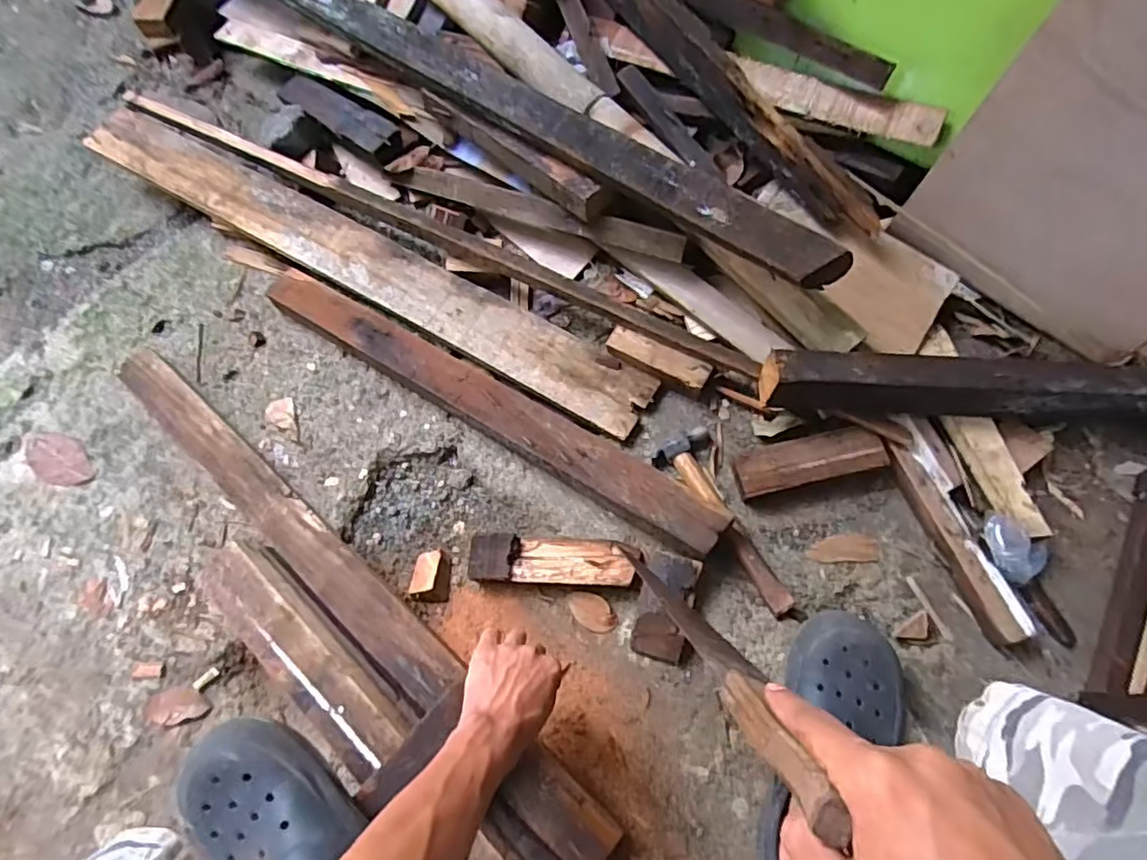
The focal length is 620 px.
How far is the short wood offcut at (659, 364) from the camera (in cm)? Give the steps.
Opposite edges: (608, 338), (708, 381)
Real span: about 14.5 cm
Span in pixels = sqrt((708 - 608)^2 + (381 - 338)^2) = 109 px
Distance = focal length * real span / span in pixels = 620 * 14.5 / 109 = 82.5 cm
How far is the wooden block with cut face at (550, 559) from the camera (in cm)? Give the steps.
Opposite edges: (468, 559), (633, 568)
Real span: about 20.1 cm
Span in pixels = sqrt((633 - 468)^2 + (568 - 559)^2) = 165 px
Distance = focal length * real span / span in pixels = 620 * 20.1 / 165 = 75.5 cm
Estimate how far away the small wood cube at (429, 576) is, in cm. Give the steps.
Opposite edges: (432, 550), (431, 603)
Real span: about 6.7 cm
Span in pixels = sqrt((432 - 431)^2 + (603 - 550)^2) = 53 px
Distance = focal length * real span / span in pixels = 620 * 6.7 / 53 = 78.4 cm
